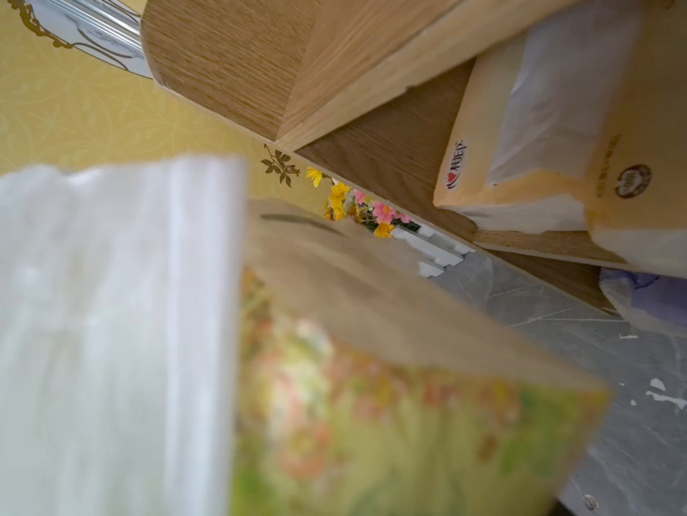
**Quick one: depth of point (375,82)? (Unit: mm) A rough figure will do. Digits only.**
100

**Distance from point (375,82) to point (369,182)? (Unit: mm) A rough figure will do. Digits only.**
129

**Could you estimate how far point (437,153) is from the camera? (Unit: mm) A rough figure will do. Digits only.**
246

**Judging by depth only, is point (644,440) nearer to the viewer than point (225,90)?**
No

